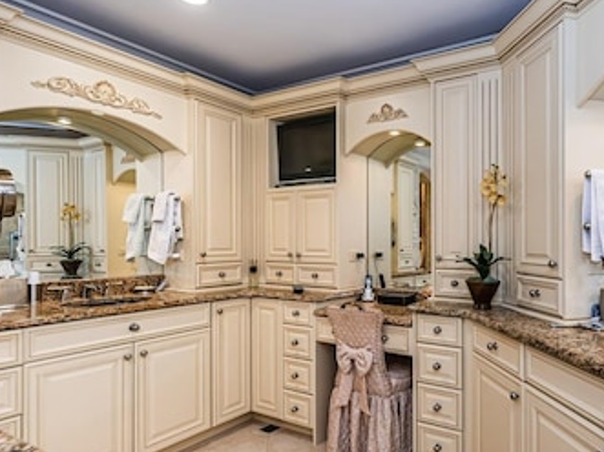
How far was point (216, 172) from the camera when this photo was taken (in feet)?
11.2

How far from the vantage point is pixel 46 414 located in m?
2.36

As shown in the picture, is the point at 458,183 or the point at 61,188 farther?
the point at 61,188

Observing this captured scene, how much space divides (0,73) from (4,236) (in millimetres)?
851

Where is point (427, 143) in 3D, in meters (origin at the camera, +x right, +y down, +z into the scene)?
(0.89, -0.56, 2.92)

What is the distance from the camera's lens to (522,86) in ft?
6.81

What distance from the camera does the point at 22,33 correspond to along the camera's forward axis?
8.94 ft

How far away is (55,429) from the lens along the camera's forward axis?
2.38 metres

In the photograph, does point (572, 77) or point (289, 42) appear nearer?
point (572, 77)

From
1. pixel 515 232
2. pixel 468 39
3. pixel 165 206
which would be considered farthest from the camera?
pixel 165 206

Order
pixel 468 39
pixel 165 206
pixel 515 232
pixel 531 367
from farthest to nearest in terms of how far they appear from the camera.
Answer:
1. pixel 165 206
2. pixel 468 39
3. pixel 515 232
4. pixel 531 367

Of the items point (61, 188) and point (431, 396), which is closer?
point (431, 396)

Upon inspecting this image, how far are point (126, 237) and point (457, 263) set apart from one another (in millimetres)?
2281

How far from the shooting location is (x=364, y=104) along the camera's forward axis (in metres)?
3.04

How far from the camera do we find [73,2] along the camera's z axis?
2.87 m

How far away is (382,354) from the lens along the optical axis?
93.4 inches

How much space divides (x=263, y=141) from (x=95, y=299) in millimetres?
1567

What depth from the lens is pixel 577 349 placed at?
1.24 m

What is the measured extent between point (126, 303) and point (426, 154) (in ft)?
7.59

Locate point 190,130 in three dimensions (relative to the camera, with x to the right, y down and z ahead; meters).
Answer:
(-0.66, -0.62, 3.32)

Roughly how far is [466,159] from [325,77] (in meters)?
1.41

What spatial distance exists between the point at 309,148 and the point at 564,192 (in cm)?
202

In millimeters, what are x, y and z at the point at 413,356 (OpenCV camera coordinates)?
(634, 729, 2288)
